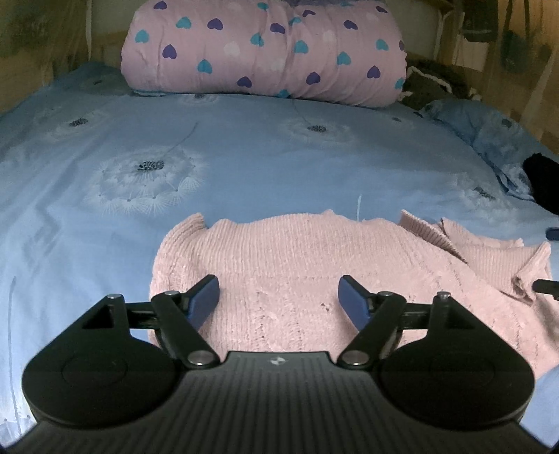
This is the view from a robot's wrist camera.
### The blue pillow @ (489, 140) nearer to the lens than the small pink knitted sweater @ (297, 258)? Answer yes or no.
No

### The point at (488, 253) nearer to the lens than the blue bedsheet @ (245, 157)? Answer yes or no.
Yes

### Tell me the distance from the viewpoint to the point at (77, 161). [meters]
It's roughly 0.333 m from the lens.

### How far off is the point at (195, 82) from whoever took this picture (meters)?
Roughly 0.623 m from the viewpoint.

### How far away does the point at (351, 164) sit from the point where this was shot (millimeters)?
It's about 410 mm away.

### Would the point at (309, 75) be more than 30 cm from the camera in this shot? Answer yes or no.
Yes

